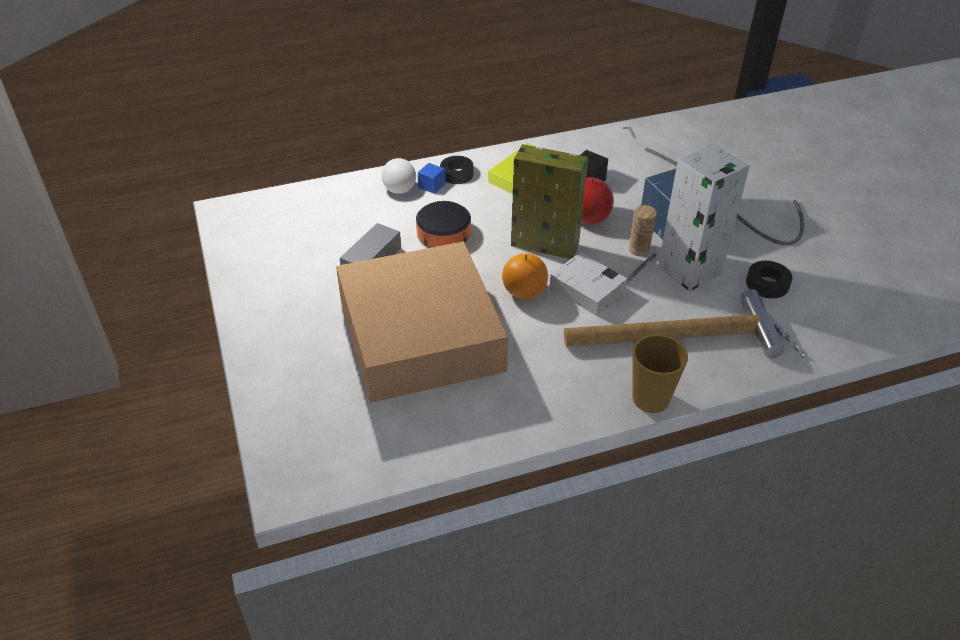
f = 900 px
How far from the camera would you say the box seen at <588, 283> is, in centimetres? Leave out the unit. 128
Estimate depth: the hammer seen at <689, 328>. Report lengths in centimetres. Leave out the unit. 123
Tell me which of the surface at <89, 104> and the cup seen at <661, 359> is more distant from the lens. surface at <89, 104>
distance camera the surface at <390, 546>
Report lengths in centimetres. Leave out the unit. 78
What depth does the camera see the surface at <547, 244> at, in centimetres? Leave out the unit. 136
